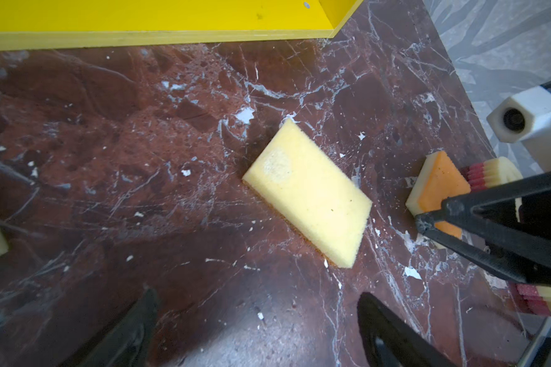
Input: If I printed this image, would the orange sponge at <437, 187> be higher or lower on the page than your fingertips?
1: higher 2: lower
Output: 1
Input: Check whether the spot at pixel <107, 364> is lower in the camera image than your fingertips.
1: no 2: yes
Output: 2
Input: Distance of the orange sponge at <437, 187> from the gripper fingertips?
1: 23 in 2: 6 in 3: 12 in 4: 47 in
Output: 3
